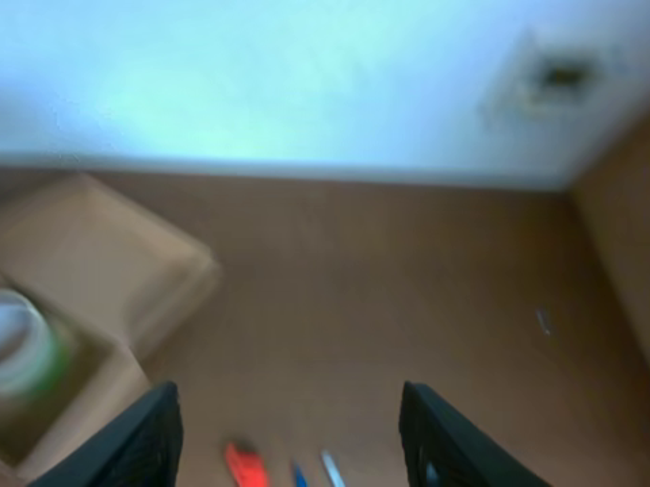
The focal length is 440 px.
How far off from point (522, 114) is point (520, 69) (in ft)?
0.276

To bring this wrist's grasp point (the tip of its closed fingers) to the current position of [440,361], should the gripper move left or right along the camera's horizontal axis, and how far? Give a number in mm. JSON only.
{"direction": "right", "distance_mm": 156}

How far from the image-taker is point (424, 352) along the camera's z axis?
0.583 metres

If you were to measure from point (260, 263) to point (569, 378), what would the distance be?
0.441 metres

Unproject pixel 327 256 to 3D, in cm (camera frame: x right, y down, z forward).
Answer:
(0.2, 1.8, 63.0)

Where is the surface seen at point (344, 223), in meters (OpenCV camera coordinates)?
(0.028, -0.029, 0.664)

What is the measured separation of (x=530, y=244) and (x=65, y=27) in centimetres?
69.9

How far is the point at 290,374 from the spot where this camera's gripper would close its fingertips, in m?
0.457

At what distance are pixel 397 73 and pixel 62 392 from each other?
0.546m

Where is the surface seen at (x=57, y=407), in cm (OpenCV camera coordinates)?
(-29.4, 18.1, 46.1)

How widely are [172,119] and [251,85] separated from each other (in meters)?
0.123

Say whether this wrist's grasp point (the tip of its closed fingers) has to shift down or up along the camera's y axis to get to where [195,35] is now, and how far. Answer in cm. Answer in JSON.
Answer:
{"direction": "up", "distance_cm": 26.8}

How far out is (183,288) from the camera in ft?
1.681

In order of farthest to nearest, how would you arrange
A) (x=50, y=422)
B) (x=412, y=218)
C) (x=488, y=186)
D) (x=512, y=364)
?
(x=488, y=186), (x=412, y=218), (x=512, y=364), (x=50, y=422)

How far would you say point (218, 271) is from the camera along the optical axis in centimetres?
58.4

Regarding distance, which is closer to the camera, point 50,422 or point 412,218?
point 50,422

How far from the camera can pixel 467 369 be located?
58.3 cm

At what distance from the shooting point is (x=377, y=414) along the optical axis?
20.87 inches

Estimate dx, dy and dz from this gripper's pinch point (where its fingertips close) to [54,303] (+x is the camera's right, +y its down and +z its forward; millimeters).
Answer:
(-271, 28, 337)

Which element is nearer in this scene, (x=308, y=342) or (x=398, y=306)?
(x=308, y=342)

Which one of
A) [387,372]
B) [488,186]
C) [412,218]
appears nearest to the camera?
[387,372]

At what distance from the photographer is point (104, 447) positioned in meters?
0.062

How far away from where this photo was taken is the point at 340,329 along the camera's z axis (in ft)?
1.890

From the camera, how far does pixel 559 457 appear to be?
54.9 centimetres

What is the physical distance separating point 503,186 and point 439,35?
341 mm

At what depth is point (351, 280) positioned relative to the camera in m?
0.616

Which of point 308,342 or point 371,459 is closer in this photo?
point 371,459
